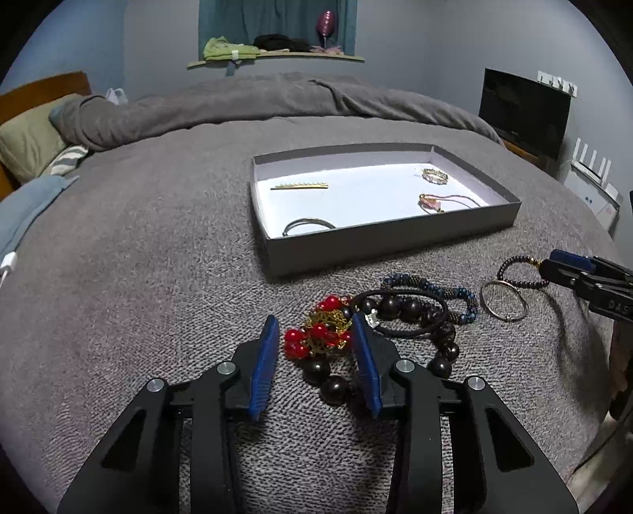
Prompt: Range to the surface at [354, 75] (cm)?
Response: Depth: 182.8 centimetres.

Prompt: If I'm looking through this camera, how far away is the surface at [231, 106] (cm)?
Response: I'd estimate 60.6 centimetres.

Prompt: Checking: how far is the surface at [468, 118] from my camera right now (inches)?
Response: 28.2 inches, roughly.

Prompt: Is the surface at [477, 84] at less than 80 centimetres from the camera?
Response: nope

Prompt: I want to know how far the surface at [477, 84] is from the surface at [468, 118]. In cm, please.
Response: They're about 108.1 centimetres apart.

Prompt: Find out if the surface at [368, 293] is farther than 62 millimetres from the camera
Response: yep

